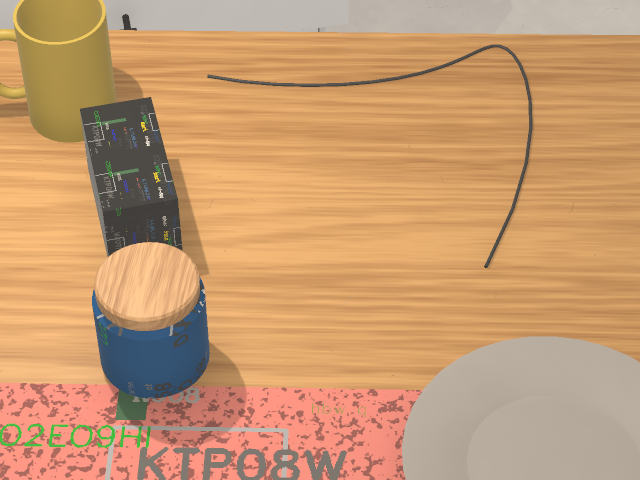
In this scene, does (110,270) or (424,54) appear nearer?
(110,270)

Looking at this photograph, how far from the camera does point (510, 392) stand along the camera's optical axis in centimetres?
138.0

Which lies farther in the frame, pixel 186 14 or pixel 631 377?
pixel 186 14

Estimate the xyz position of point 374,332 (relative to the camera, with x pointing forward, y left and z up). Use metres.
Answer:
(1.431, -0.044, -0.074)

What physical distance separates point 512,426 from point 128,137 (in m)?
0.395

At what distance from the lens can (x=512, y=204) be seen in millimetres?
1521

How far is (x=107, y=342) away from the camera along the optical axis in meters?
1.348

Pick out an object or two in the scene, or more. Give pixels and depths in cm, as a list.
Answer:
- box (130, 175): 144.4 cm

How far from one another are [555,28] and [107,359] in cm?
152.2

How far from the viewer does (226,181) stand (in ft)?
5.067

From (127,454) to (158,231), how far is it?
196mm

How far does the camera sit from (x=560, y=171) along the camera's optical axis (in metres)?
1.551

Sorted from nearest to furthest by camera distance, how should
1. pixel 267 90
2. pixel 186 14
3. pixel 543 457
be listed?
pixel 543 457, pixel 267 90, pixel 186 14

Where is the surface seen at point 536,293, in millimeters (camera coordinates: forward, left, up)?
(1458, -176, -44)

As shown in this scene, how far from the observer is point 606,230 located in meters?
1.504

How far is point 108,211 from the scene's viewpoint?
1.419 metres

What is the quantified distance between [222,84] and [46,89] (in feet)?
0.570

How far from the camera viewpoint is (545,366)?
1.391 metres
